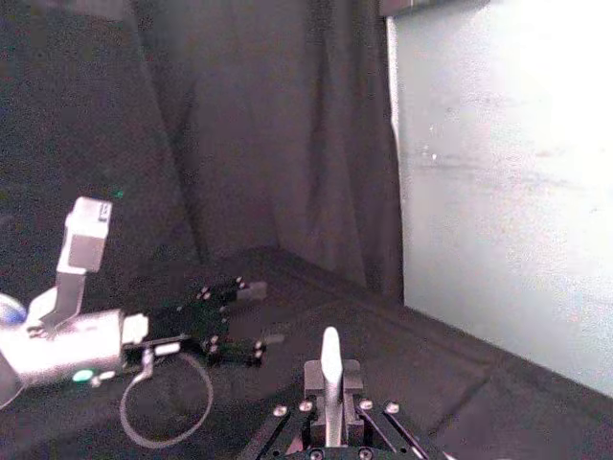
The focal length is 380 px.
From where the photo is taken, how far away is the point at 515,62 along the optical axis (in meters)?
0.647

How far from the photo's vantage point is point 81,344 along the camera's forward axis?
34.0 cm

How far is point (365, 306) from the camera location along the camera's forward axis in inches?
23.83

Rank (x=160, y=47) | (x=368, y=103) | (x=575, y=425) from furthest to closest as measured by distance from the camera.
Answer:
(x=368, y=103) → (x=160, y=47) → (x=575, y=425)

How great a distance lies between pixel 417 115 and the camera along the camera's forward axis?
2.747 feet

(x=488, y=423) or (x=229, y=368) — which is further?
(x=229, y=368)

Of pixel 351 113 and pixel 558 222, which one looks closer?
pixel 558 222

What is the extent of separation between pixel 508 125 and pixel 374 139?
0.925 feet

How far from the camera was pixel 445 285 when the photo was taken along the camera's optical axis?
0.901m

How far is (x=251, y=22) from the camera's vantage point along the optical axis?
75.7 centimetres

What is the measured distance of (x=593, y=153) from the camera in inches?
23.44

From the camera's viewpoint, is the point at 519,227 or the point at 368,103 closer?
the point at 519,227

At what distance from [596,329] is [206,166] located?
2.652 feet

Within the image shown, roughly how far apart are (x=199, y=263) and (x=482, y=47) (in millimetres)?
725

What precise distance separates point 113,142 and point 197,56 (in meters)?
0.234

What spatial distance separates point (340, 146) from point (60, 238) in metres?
0.614

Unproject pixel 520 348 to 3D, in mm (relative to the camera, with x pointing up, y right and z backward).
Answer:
(-249, 453, -790)

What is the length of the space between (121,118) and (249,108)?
25.4 cm

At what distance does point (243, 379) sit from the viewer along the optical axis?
1.566ft

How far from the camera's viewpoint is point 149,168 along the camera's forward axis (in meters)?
0.757

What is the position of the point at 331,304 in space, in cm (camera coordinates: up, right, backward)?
(-12.2, 4.3, -62.8)

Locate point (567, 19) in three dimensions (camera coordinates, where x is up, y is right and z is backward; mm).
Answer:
(323, 400, -573)

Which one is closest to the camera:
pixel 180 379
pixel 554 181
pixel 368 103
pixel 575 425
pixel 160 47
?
pixel 575 425
